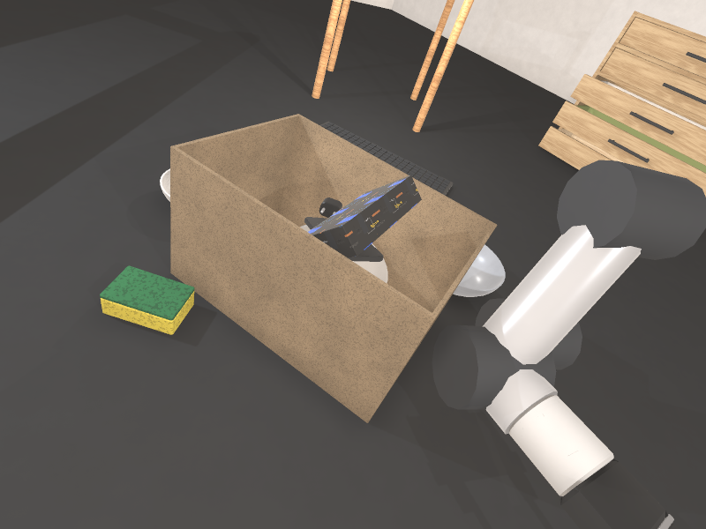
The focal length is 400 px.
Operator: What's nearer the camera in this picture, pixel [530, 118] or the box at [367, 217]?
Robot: Closer: the box at [367, 217]
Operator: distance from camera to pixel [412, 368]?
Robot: It's 627 millimeters away.
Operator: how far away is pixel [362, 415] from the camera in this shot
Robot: 534 millimeters, roughly.
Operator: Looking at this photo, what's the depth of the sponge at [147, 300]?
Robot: Depth: 535 millimeters.
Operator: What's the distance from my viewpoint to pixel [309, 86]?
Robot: 1470 millimeters or so.
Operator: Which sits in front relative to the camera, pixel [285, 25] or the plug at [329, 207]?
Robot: The plug at [329, 207] sits closer.
